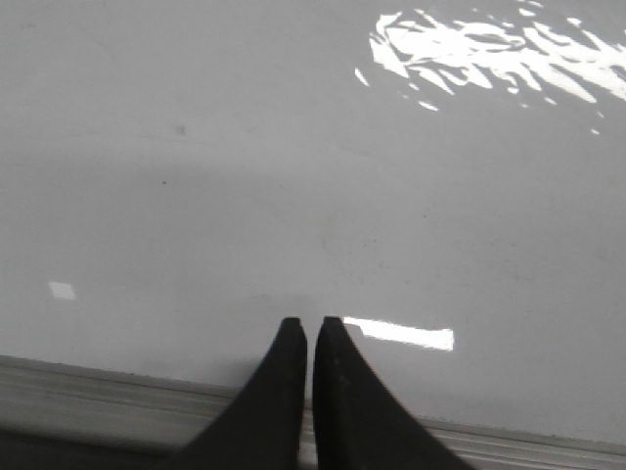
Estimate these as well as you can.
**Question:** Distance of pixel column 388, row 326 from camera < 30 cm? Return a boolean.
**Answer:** True

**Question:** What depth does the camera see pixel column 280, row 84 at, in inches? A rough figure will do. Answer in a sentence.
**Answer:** The distance from the camera to pixel column 280, row 84 is 6 in.

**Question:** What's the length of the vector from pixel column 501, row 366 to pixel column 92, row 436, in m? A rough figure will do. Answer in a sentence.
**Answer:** A string stretched from pixel column 501, row 366 to pixel column 92, row 436 would measure 0.12 m.

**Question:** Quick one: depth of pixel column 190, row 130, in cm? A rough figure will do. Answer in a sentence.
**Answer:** Seen from the camera, pixel column 190, row 130 lies at a depth of 16 cm.

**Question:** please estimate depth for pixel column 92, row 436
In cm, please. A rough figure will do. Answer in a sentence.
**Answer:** From the viewpoint of this photo, pixel column 92, row 436 is 14 cm away.

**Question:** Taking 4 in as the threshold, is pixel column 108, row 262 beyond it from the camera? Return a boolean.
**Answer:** True

